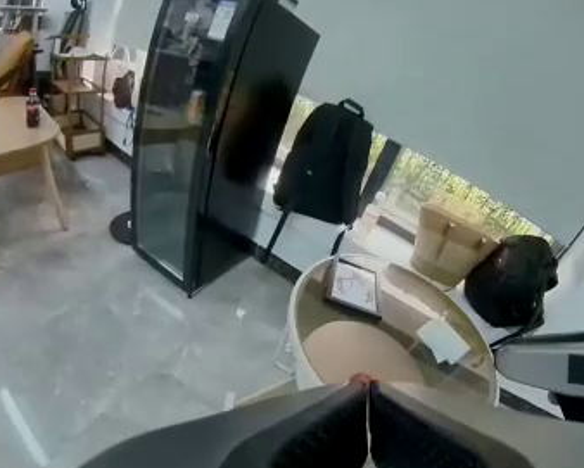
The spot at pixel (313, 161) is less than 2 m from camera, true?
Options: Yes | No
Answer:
Yes
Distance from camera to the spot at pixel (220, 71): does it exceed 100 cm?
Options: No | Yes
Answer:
No
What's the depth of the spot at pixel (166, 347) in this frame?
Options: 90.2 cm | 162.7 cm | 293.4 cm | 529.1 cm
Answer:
90.2 cm
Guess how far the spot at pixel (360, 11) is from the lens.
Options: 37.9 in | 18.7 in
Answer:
37.9 in
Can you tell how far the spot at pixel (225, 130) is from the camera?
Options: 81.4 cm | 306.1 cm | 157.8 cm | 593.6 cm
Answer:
81.4 cm
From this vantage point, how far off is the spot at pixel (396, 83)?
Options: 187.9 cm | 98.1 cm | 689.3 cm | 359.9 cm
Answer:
98.1 cm
